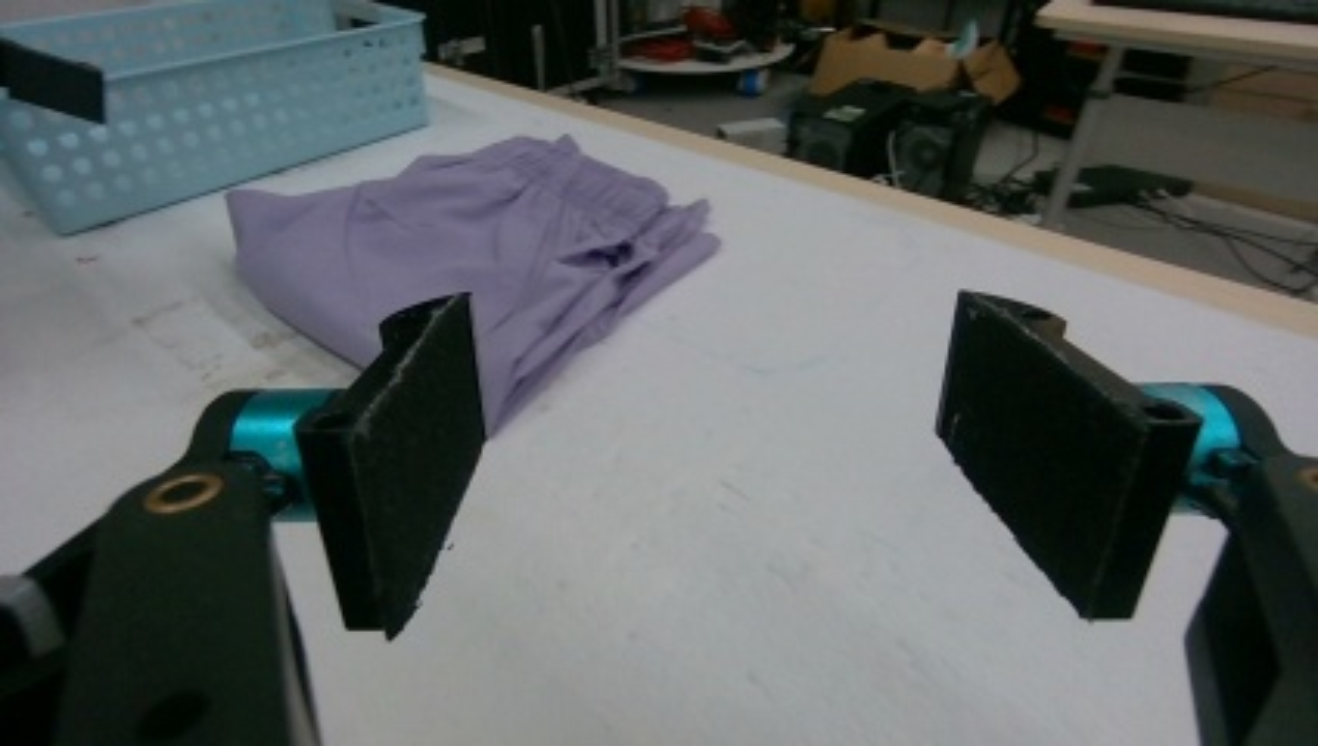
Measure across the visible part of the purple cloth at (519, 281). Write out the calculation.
Actual size ≈ 22.4 cm
Edge pixels: (293, 324), (717, 244)
Apparent size = √((717 − 293)² + (324 − 244)²) = 431 px
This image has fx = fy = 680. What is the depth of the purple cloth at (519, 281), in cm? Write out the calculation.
Distance from the camera = focal length × actual size ÷ apparent size = 680 × 22.4 ÷ 431 = 35.3 cm
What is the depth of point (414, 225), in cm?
36.8
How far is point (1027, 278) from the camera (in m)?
0.38
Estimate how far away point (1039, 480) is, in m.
0.09
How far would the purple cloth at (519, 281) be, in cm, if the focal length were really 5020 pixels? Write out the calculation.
Distance from the camera = focal length × actual size ÷ apparent size = 5020 × 22.4 ÷ 431 = 260.9 cm
